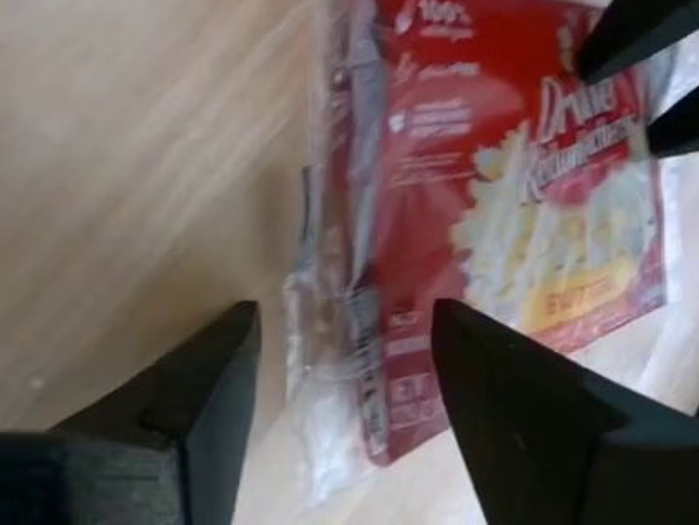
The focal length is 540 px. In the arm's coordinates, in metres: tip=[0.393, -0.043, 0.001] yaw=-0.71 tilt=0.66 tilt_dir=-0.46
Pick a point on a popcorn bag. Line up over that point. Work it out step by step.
Popcorn bag: at (485, 183)
Where the gripper would land: (314, 307)
Offset right in the picture ~ 0.048 m
Offset up in the picture ~ 0.024 m
Picture right, in the arm's axes = (cos(yaw), sin(yaw)) = (cos(-0.71), sin(-0.71)) = (0.758, -0.652)
Picture up, in the arm's axes = (-sin(yaw), cos(yaw)) = (0.652, 0.758)
Move = offset right * picture right + offset up * picture up = 0.048 * (0.758, -0.652) + 0.024 * (0.652, 0.758) = (0.052, -0.013) m
New position = tip + move = (0.393, -0.043) + (0.052, -0.013) = (0.445, -0.056) m
Length of the move = sqrt(0.052**2 + (-0.013)**2) = 0.054 m
Lined up already (within 0.02 m)? 0.054 >= 0.02, so no
